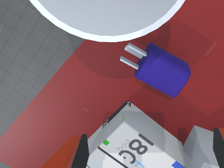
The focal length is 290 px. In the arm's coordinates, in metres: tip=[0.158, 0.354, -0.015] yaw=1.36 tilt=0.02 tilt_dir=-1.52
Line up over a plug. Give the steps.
Plug: pixel (159, 68)
Going straight down, the gripper lands at: (150, 75)
Offset right in the picture ~ 0.007 m
Offset up in the picture ~ 0.006 m
Picture right, in the arm's axes = (cos(yaw), sin(yaw)) = (cos(1.36), sin(1.36)) = (0.209, 0.978)
Picture up, in the arm's axes = (-sin(yaw), cos(yaw)) = (-0.978, 0.209)
Move = offset right * picture right + offset up * picture up = 0.007 * (0.209, 0.978) + 0.006 * (-0.978, 0.209) = (-0.004, 0.008) m
Goal = tip + move = (0.158, 0.354) + (-0.004, 0.008) = (0.154, 0.362) m
Distance to move = sqrt((-0.004)**2 + 0.008**2) = 0.009 m
Lined up before moving (within 0.02 m)? 0.009 < 0.02, so yes
